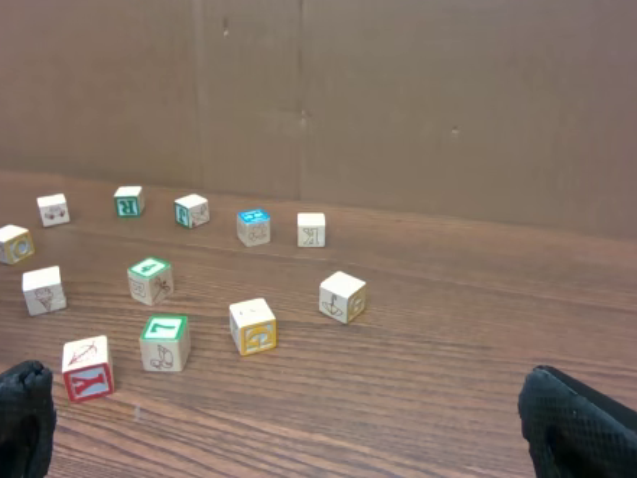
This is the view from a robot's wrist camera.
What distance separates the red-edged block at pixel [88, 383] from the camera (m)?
That's 0.322 meters.
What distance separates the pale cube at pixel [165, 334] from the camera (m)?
That's 0.346 meters.
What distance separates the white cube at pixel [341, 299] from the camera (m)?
That's 0.396 meters.
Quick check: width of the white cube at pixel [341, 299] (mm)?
42 millimeters, roughly.
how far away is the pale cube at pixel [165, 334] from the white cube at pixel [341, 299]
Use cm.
Looks like 14.5 centimeters.
